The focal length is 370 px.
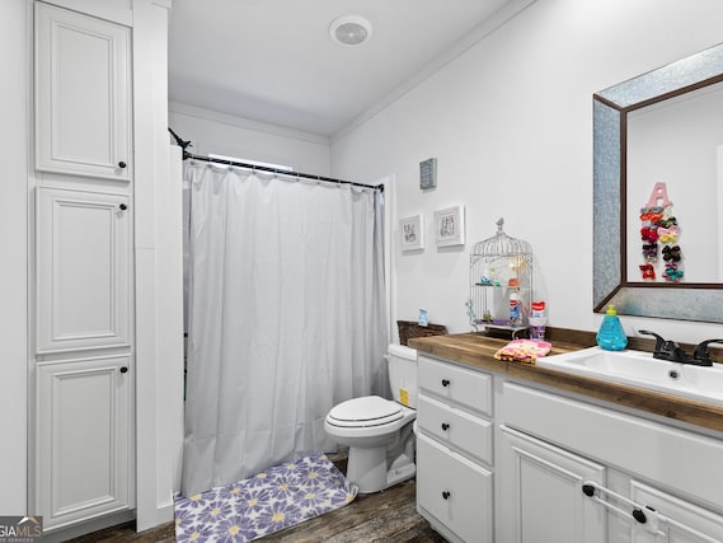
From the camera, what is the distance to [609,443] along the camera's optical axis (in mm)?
1005

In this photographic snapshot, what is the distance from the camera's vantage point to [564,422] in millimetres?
1115

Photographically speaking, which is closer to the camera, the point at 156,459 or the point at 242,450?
the point at 156,459

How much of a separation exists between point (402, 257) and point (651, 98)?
5.31 ft

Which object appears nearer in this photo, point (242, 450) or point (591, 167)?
point (591, 167)

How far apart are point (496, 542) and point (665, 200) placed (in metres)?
1.41

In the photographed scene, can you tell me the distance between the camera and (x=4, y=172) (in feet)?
4.25

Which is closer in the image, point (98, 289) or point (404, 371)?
point (98, 289)

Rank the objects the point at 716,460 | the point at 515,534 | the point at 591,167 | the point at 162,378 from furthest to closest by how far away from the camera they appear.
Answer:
1. the point at 162,378
2. the point at 591,167
3. the point at 515,534
4. the point at 716,460

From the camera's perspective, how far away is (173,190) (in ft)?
6.19

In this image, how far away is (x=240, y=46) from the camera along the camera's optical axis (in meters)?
2.19

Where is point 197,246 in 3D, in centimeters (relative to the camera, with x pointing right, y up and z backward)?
(-94, 15, -214)

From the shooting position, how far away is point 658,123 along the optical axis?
4.45ft

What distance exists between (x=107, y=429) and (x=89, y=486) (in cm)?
25

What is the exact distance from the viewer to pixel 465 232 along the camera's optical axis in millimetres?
2140

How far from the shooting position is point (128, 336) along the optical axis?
5.65ft

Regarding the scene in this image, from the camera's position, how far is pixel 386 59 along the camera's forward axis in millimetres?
2311

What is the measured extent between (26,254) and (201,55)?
4.99 ft

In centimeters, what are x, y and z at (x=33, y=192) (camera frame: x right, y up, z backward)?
(-135, 33, -155)

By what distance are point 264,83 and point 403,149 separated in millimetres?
1074

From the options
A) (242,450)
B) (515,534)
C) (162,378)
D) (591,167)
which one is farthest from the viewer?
(242,450)

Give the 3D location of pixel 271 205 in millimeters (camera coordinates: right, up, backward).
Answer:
(-572, 421, -2358)

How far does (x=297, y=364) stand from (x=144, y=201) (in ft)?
4.31
